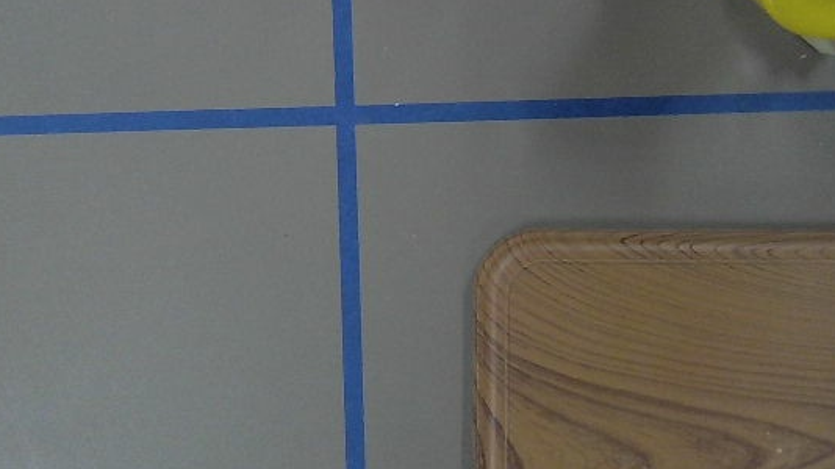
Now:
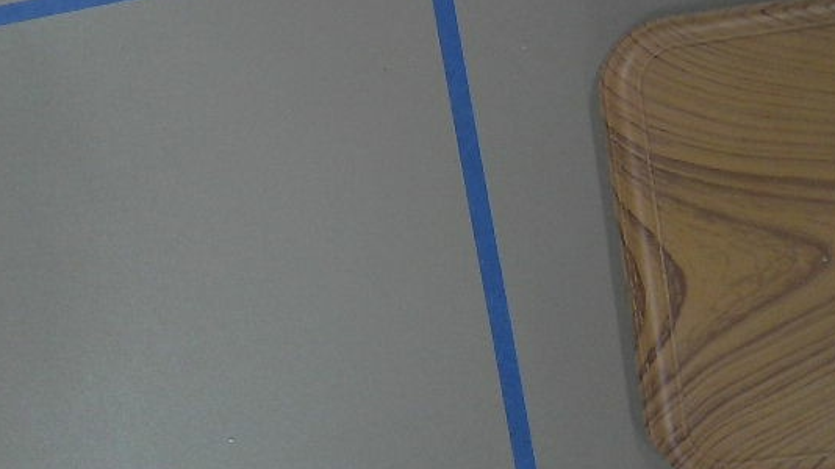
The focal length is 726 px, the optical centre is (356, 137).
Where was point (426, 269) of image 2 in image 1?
[295, 425]
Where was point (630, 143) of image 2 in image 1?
[493, 341]
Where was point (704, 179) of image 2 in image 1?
[552, 382]
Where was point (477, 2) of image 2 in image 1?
[377, 188]
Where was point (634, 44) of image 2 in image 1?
[508, 252]
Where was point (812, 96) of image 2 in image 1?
[653, 322]
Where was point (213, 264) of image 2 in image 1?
[95, 395]
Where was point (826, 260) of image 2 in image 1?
[646, 468]
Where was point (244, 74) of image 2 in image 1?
[153, 220]
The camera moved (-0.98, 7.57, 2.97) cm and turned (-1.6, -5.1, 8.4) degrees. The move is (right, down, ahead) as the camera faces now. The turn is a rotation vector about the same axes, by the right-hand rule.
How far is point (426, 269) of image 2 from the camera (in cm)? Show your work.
Match in image 1: (295, 425)
Lens distortion: small
Corrected for the turn = (295, 425) rotated by (1.6, 5.1, -8.4) degrees = (401, 403)
Parallax in y = 403 - 269 = 134 px
Pixels from centre = 403 - 137 = 266 px
Depth = (focal length * move down - pixels from centre * move ahead) / parallax = (726 * 7.57 - 266 * 2.97) / 134 = (5495.82 - 790.02) / 134 = 4705.8 / 134 = 35.1 cm
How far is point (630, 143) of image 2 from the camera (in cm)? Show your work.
Match in image 1: (493, 341)
Lens distortion: small
Corrected for the turn = (493, 341) rotated by (1.6, 5.1, -8.4) degrees = (587, 296)
Parallax in y = 296 - 143 = 153 px
Pixels from centre = 296 - 137 = 159 px
Depth = (focal length * move down - pixels from centre * move ahead) / parallax = (726 * 7.57 - 159 * 2.97) / 153 = (5495.82 - 472.23) / 153 = 5023.59 / 153 = 32.8 cm
